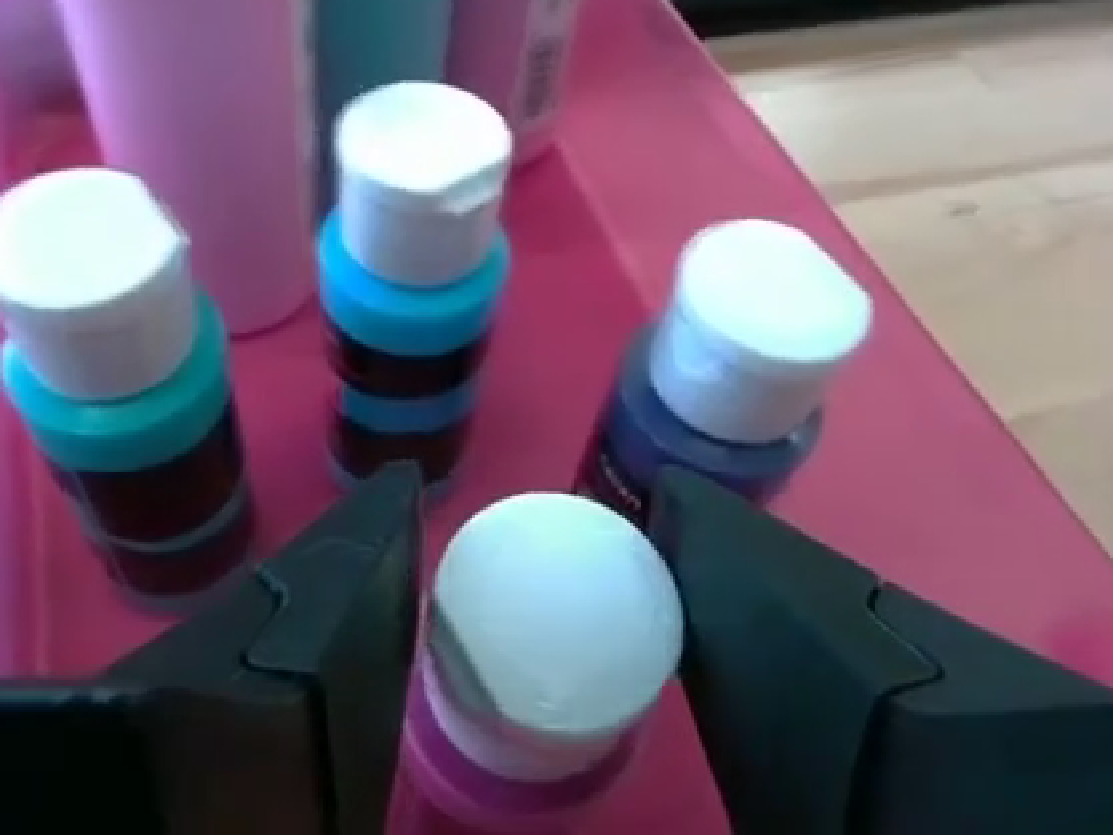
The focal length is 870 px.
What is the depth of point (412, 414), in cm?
17.3
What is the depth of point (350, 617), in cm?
6.9
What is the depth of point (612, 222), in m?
0.268
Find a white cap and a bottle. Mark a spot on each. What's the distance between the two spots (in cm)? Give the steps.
White cap: at (70, 246), depth ≈ 11.7 cm
Bottle: at (711, 409), depth ≈ 12.7 cm
Difference in the image plane ≈ 9.3 cm
Depth difference = 12.7 − 11.7 = 1.0 cm
Straight-line distance = √(difference in the image plane² + depth difference²) = √(9.3² + 1.0²) = 9.4 cm
